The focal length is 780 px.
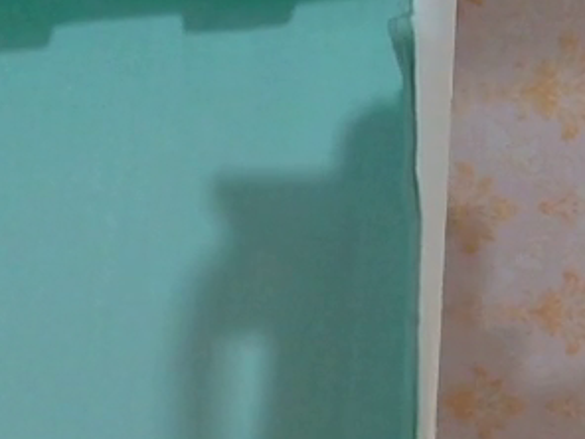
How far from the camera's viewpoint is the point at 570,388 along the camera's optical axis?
0.488 m

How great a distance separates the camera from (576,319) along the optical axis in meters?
0.467

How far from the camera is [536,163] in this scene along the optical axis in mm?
439

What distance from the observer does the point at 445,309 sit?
498 mm

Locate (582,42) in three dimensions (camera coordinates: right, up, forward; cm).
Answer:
(15.7, 9.7, 40.4)

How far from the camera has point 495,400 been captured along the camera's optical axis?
0.512 m

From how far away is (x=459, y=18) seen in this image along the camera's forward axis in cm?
42.3

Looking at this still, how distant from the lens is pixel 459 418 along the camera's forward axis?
0.528 metres

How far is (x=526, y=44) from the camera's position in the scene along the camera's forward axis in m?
0.416

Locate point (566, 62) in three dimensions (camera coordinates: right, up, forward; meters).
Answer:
(0.151, 0.087, 0.411)

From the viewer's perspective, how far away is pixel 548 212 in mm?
448
